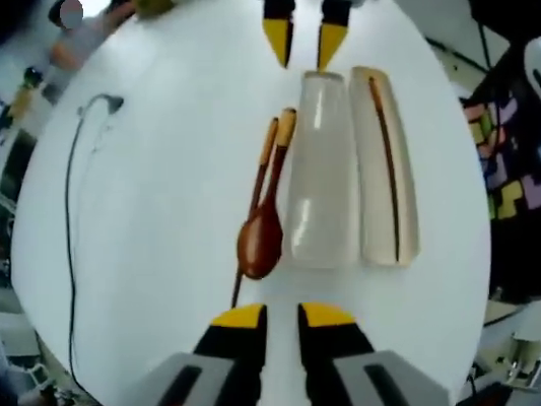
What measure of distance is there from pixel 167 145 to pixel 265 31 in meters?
0.177

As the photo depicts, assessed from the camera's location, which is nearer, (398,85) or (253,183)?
(253,183)

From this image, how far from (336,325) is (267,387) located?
149 mm

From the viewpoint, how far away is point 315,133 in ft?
0.715

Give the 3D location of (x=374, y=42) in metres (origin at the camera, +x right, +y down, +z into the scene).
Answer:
(0.181, -0.298, 0.270)

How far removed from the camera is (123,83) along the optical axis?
0.320m

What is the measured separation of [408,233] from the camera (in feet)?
0.566

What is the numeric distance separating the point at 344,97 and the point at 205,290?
0.267m

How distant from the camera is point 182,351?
16.6cm

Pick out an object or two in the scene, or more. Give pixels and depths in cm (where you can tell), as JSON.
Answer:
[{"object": "thin stick-like utensil", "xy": [258, 178], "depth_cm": 20.6}, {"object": "black cable", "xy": [68, 223]}, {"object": "wooden spoon", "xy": [260, 238], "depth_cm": 18.0}, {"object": "white table", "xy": [156, 223], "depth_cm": 21.0}, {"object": "dark chopstick", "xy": [391, 168], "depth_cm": 19.4}]

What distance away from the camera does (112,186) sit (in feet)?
0.777

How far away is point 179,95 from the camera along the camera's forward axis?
0.877 ft

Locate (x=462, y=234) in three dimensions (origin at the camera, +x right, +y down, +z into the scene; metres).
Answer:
(0.214, 0.034, 0.164)

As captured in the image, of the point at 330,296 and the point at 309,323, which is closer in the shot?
the point at 309,323

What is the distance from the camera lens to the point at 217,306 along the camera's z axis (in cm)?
17.8

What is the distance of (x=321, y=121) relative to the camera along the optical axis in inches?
8.75

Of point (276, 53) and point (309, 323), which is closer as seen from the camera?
point (309, 323)

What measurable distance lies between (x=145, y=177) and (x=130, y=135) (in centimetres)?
9.5
